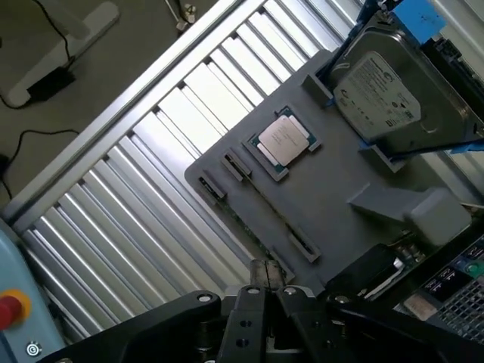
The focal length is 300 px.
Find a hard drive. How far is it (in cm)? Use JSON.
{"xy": [402, 106], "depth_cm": 21.6}
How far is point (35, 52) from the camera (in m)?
1.272
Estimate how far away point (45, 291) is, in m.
0.354
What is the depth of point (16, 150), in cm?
131.3
